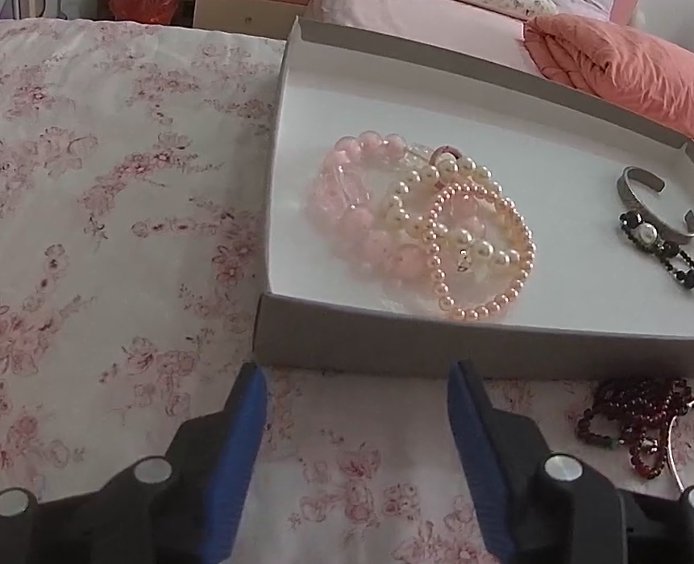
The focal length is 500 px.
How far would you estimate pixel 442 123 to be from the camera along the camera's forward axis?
27.9 centimetres

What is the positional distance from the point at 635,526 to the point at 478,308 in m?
0.122

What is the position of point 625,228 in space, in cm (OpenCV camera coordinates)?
(15.8, -2.9, 24.9)

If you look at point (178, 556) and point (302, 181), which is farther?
point (302, 181)

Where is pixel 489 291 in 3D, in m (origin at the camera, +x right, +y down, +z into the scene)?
(0.056, 0.004, 0.190)

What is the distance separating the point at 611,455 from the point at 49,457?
0.621 ft

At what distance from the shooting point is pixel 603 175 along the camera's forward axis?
29.3cm

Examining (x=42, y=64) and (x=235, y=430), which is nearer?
(x=235, y=430)

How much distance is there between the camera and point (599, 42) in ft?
3.357

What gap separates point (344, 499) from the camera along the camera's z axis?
0.133 meters

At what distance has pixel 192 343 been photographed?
6.07 inches

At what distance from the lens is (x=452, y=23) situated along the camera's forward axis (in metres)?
1.323

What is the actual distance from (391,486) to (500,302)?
0.086 m

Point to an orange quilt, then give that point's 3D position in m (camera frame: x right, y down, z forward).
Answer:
(643,85), at (0.715, -0.466, 0.968)

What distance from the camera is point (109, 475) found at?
0.392 ft

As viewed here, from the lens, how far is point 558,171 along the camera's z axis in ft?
0.914

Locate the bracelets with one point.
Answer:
(425, 222)

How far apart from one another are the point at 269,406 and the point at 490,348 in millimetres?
71

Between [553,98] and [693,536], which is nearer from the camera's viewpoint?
[693,536]
